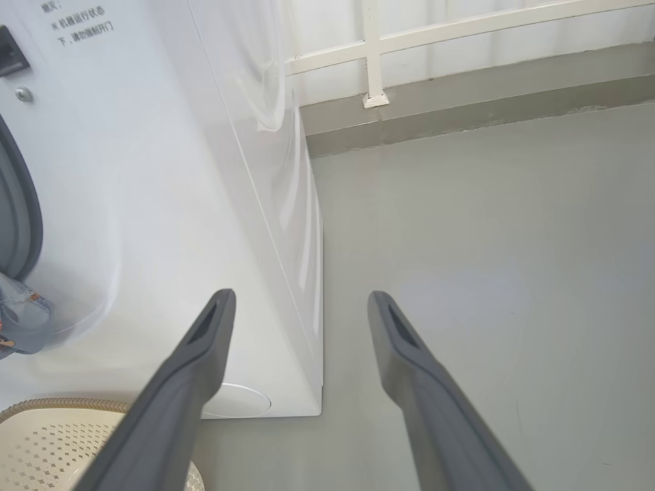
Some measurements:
Tell me how far into the scene the point at x=550, y=118 sits, measured from the camera. Say it as you would aloud.

Eighty-eight centimetres

Tell me how far into the scene the point at x=3, y=200 sits, measured from the camera. Say it as you would aloud.

Twenty centimetres

Tell me how far into the scene the point at x=256, y=182 sits, measured from the camera. Say it as you would aloud.

Twenty-five centimetres

Tell me how far into the scene the point at x=340, y=396 sits, measured from the camera. Say it as you would aloud.

Forty-three centimetres

